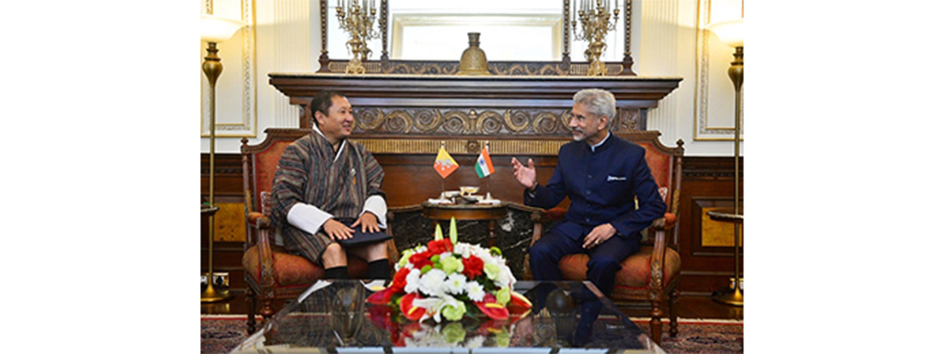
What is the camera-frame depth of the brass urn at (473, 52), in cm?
447.3
